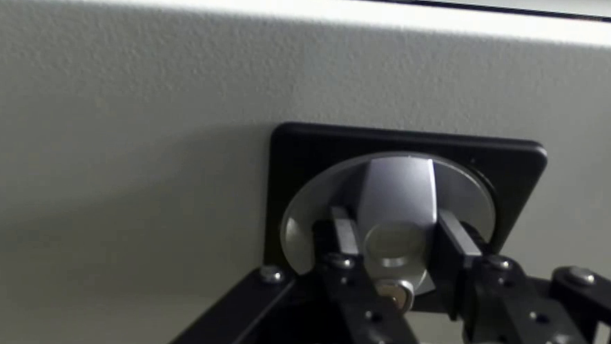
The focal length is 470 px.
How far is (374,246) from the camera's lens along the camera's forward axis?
16.2cm

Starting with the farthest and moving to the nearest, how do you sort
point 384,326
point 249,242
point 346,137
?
point 249,242 > point 346,137 > point 384,326

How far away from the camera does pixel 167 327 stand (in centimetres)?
21.4

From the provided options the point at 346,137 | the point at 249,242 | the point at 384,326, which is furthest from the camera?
the point at 249,242

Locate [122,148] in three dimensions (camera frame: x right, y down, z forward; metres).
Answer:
(-0.065, -0.008, 0.166)

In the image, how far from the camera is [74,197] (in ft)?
0.58

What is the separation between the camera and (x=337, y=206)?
0.540 feet

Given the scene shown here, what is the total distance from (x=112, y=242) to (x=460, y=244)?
0.433 ft

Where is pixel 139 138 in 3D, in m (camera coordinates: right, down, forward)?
(-0.058, -0.012, 0.165)

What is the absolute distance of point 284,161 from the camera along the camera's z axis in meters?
0.16

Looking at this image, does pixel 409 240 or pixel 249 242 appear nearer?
pixel 409 240

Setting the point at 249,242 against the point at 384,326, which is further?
the point at 249,242

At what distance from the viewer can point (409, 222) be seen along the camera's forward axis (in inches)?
6.23

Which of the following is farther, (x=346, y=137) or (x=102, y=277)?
(x=102, y=277)

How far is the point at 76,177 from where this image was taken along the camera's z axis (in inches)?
6.73

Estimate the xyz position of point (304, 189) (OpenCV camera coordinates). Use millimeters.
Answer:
(-1, 6, 165)

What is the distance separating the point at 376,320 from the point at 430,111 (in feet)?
0.29

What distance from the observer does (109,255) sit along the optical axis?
190 mm

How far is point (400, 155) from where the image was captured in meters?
0.16

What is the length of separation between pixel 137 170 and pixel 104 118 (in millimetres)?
22

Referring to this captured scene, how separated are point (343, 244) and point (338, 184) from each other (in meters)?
0.03

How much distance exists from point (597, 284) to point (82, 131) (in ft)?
0.53

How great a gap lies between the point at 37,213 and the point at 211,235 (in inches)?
2.60
